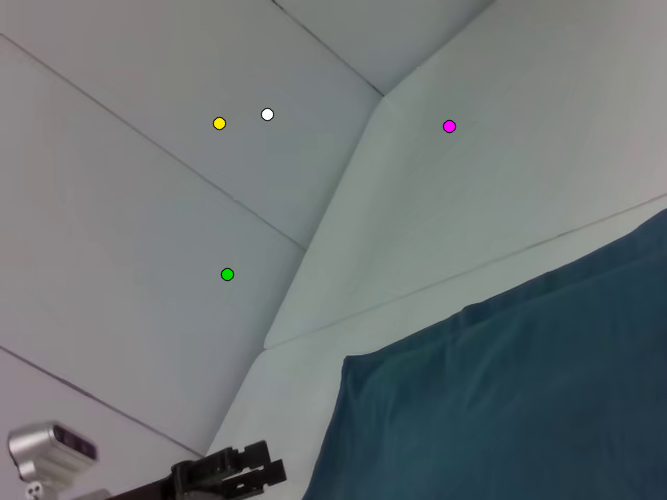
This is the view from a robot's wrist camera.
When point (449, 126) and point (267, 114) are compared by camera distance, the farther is point (267, 114).
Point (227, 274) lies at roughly 101.2 centimetres from the camera.
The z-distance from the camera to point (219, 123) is 106.0 centimetres.
